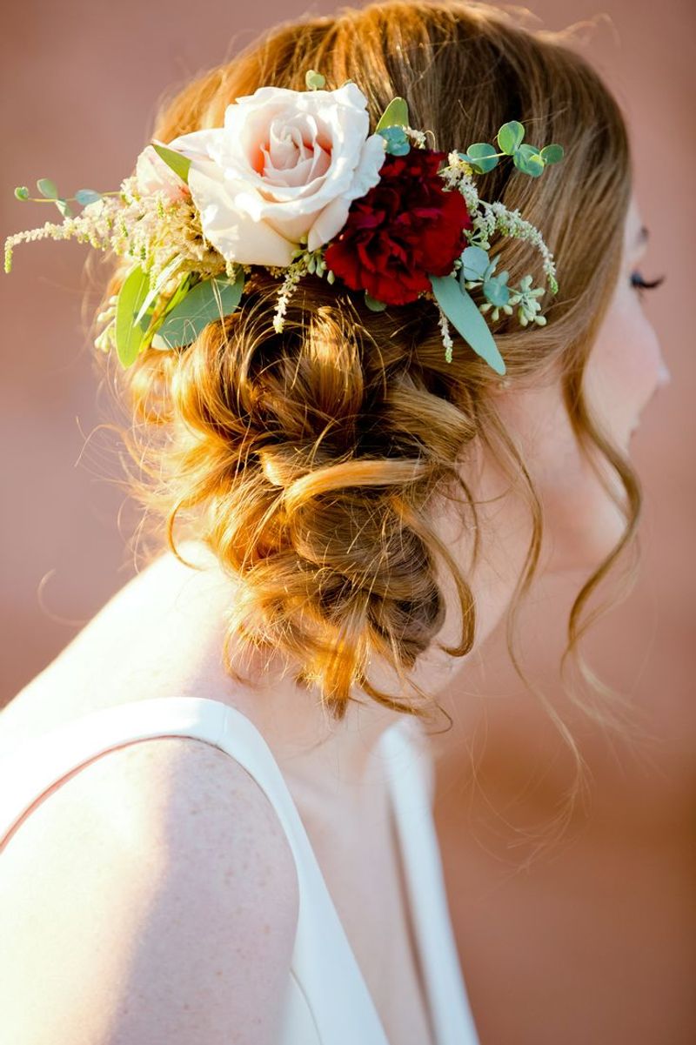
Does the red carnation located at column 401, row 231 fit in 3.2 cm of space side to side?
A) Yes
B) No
B)
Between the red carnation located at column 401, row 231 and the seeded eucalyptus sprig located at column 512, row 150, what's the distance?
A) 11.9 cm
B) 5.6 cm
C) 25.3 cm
B)
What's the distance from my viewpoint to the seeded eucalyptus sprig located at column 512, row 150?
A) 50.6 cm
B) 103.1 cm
A)
